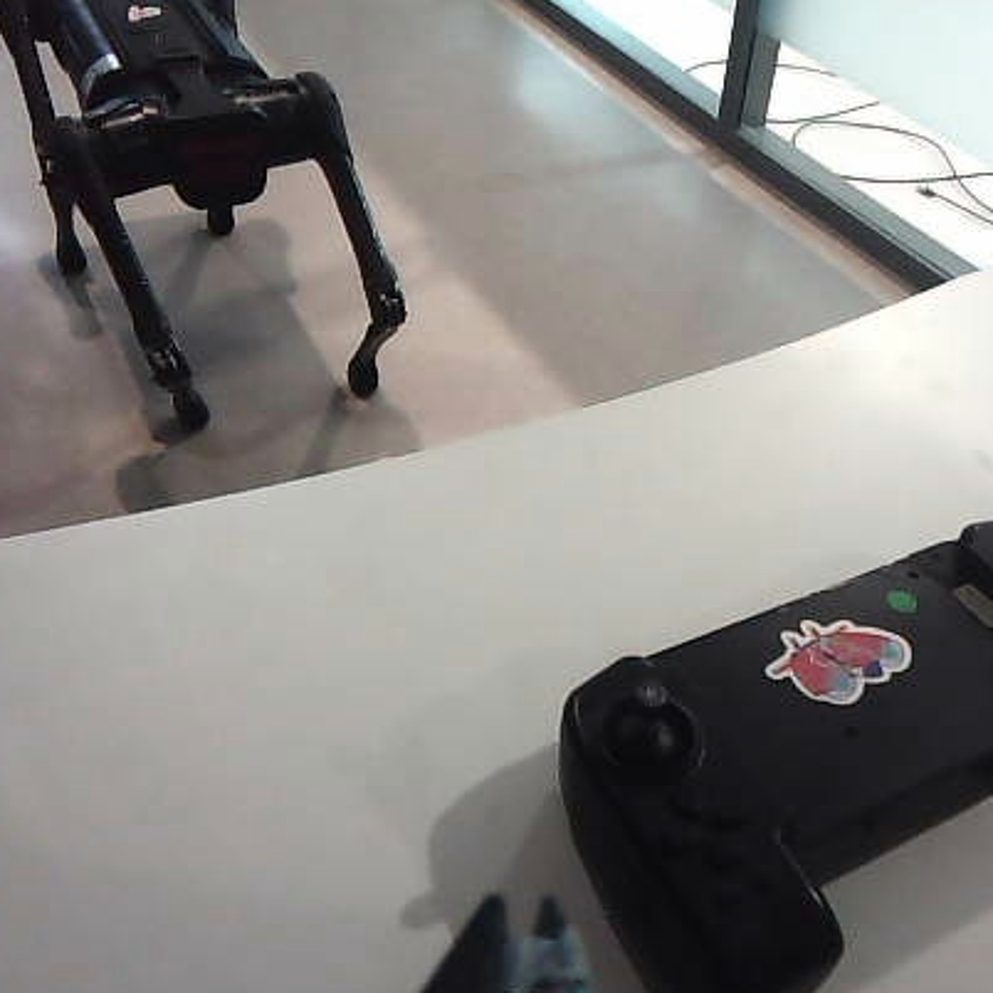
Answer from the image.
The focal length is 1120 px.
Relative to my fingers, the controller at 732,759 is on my right.
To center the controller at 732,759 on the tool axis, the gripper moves 4 centimeters right and 15 centimeters down.
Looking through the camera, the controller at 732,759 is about 33 centimeters away.
